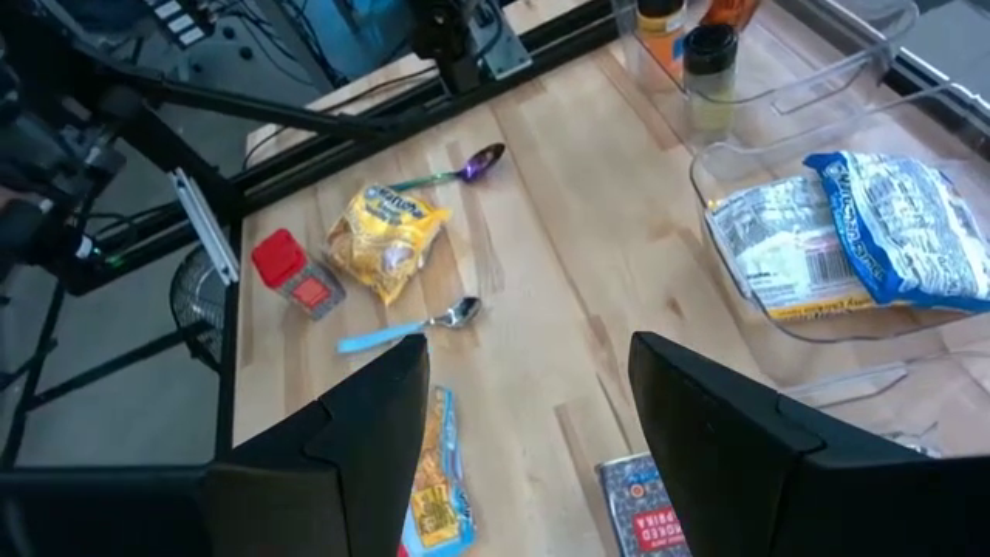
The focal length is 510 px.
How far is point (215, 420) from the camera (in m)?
0.53
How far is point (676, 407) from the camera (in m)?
0.09
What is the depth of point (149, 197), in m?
2.35
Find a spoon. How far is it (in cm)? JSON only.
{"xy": [461, 311], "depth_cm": 48.3}
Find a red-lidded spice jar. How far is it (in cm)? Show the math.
Location: (297, 277)
Edges: (261, 243), (330, 309)
Span in the image = sqrt((330 - 261)^2 + (309 - 243)^2) = 95 px
True span ≈ 9.7 cm
Distance = focal length * true span / span in the image = 510 * 9.7 / 95 = 52.1 cm
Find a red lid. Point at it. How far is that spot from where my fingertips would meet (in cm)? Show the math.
Where the fingertips would meet: at (540, 361), depth ≈ 10.9 cm
Red lid: at (276, 256), depth ≈ 50.2 cm
Forward = object depth - fingertip depth = 50.2 - 10.9 = 39.3 cm
Right of the fingertips ≈ -22.6 cm
Down from the fingertips ≈ -3.8 cm
Straight-line distance = sqrt(forward^2 + right^2 + down^2) = sqrt(39.3^2 + (-22.6)^2 + (-3.8)^2) = 45.5 cm
